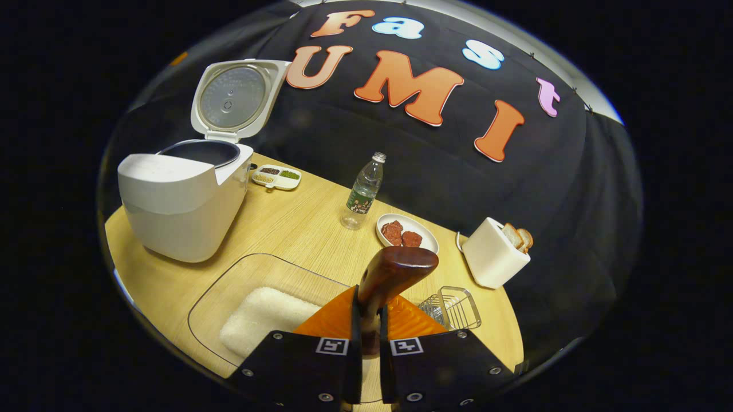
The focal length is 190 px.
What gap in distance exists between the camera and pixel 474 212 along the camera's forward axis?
714 millimetres

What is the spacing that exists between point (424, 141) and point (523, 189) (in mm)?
527

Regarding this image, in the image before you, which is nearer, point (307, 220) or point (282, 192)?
point (307, 220)

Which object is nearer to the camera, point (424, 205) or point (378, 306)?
point (378, 306)

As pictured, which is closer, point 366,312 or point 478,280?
point 366,312

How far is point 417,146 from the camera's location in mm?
646

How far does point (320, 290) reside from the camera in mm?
283

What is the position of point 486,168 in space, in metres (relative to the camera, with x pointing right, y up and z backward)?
(0.485, 0.194, -0.617)

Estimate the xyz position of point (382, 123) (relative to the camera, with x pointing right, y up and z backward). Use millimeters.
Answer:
(60, 375, -630)

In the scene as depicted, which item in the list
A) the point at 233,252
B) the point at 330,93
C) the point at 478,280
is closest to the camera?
the point at 233,252

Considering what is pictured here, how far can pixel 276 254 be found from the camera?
31.9cm

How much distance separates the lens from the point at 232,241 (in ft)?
0.967

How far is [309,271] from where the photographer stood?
0.314 meters

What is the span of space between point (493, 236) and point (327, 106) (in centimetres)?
80.7

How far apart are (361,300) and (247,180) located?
41.4cm

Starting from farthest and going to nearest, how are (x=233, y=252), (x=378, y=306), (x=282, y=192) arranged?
1. (x=282, y=192)
2. (x=233, y=252)
3. (x=378, y=306)

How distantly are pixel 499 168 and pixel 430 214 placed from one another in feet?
1.269

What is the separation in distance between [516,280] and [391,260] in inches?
40.55

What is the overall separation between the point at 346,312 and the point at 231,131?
46.9cm

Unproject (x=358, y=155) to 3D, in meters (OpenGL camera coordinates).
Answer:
(-0.034, 0.250, -0.714)

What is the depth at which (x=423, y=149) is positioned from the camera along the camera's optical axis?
0.647 m

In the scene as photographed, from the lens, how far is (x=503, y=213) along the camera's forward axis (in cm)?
67.8

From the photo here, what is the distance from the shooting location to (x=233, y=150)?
0.974 feet
